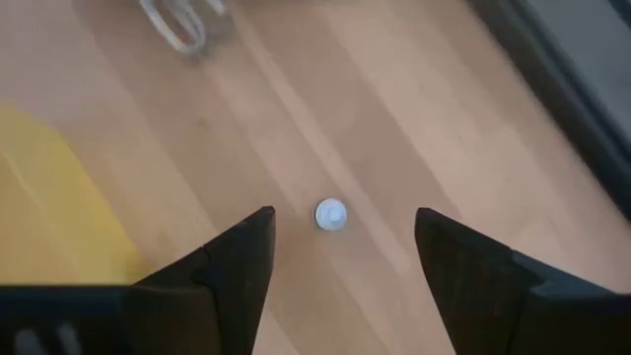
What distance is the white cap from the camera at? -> 8.1 inches
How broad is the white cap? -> 0.8 inches
